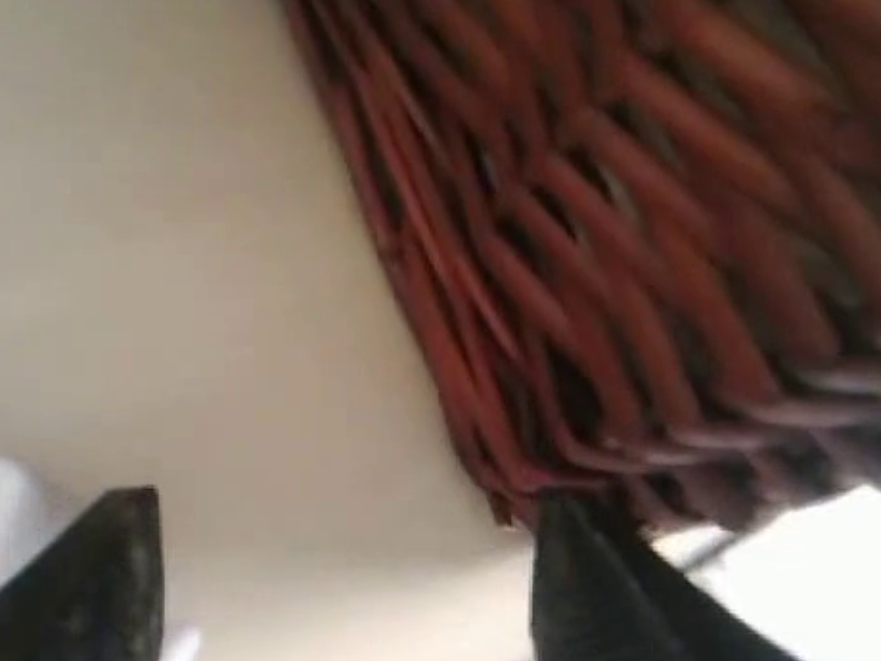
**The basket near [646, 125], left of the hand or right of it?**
Right, that's it.

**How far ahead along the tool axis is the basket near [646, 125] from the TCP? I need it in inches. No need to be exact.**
Approx. 1 inch.

